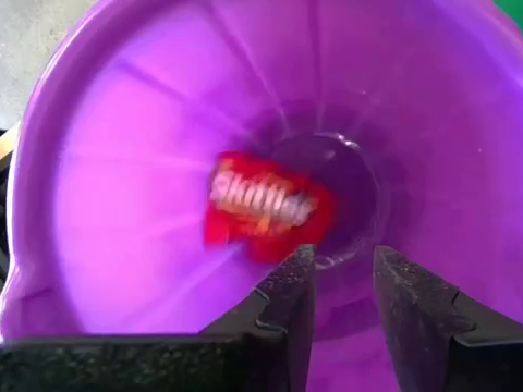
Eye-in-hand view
How far does the TCP still need to travel forward to reach the level of the red pack (centimeters)? No need to be exact. Answer in JSON.
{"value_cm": 7}
Left or right of the claw is the red pack? Answer in JSON.
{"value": "left"}
